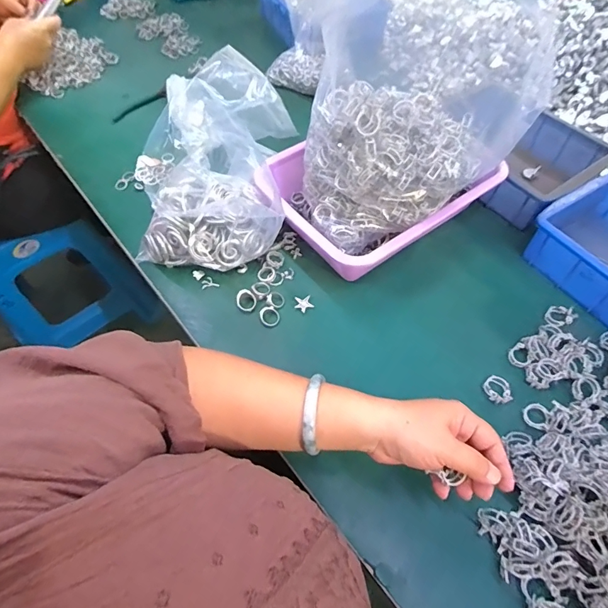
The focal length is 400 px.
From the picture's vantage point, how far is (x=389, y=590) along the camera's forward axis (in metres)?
0.351

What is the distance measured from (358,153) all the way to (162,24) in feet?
2.513

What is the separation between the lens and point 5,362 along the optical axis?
0.859 ft

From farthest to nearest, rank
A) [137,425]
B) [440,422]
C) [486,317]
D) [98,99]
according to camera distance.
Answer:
[98,99], [486,317], [440,422], [137,425]

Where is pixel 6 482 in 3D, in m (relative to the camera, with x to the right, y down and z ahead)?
(-0.115, 0.069, 0.153)

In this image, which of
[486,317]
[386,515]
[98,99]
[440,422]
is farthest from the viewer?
[98,99]

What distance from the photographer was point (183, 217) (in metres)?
0.518

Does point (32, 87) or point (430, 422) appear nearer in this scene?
point (430, 422)

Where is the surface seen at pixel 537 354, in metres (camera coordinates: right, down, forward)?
(0.269, 0.058, 0.457)

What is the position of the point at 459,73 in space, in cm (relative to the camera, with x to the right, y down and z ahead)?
(30.3, -44.8, 77.4)

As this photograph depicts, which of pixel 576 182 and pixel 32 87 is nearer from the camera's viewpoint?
pixel 576 182

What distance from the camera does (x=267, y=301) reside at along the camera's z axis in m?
0.504

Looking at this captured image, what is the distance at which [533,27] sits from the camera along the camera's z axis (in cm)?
73.7

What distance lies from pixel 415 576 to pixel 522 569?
0.092 m

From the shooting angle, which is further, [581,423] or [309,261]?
[309,261]

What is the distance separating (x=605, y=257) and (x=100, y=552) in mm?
663

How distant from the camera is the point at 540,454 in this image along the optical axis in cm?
38.8

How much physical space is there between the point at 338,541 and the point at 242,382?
0.138m

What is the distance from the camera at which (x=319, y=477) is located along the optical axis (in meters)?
0.399

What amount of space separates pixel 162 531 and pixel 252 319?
324 millimetres

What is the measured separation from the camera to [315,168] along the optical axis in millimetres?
479

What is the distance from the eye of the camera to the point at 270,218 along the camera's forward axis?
519 millimetres

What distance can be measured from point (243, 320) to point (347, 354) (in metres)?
0.136
